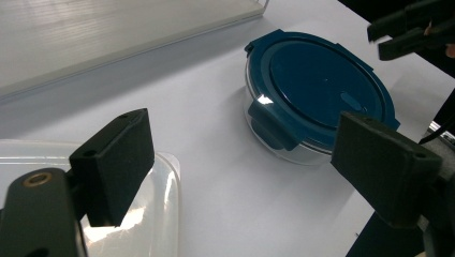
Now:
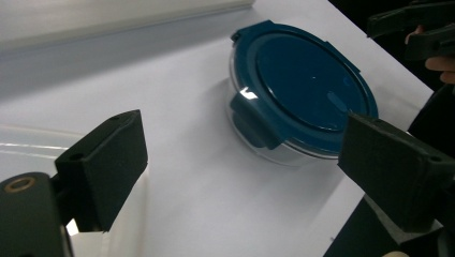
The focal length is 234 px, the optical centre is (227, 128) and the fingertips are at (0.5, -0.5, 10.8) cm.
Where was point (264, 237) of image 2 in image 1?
[288, 234]
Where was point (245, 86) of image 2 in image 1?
[260, 93]
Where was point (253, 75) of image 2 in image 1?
[268, 82]
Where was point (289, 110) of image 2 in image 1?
[304, 113]
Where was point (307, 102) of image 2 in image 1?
[321, 103]
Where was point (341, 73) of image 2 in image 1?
[354, 73]
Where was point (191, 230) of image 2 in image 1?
[220, 230]
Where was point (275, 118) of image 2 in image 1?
[290, 121]
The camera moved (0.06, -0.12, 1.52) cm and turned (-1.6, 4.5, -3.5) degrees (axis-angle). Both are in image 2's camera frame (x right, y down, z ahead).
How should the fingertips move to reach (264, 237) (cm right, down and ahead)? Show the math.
In image 1: (288, 234)
Lens distortion: small, but the shift is too small to rely on once the turn is undone
Depth by eye ≈ 19.4 cm
Right of the camera = (x − centre x) × depth / focal length = (264 − 227) × 19.4 / 234 = 3.1 cm
Down from the camera = (y − centre y) × depth / focal length = (237 − 128) × 19.4 / 234 = 9.0 cm
Offset = (right, down, depth) − fingertips = (3.1, 9.0, 19.4) − (0.5, -0.5, 10.8) = (2.6, 9.5, 8.6) cm
Would the fingertips close on that exact spot? no
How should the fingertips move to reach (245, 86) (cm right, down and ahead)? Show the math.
In image 1: (260, 93)
Lens distortion: small
With the camera's turn undone = (260, 93) rotated by (1.6, -4.5, 3.5) degrees = (244, 88)
Parallax in y = 88 − 86 = 2 px, too small to triangulate
Depth by eye ≈ 17.7 cm
Right of the camera = (x − centre x) × depth / focal length = (245 − 227) × 17.7 / 234 = 1.4 cm
Down from the camera = (y − centre y) × depth / focal length = (86 − 128) × 17.7 / 234 = -3.2 cm
Offset = (right, down, depth) − fingertips = (1.4, -3.2, 17.7) − (0.5, -0.5, 10.8) = (0.9, -2.7, 6.9) cm
Would the fingertips close on that exact spot? no
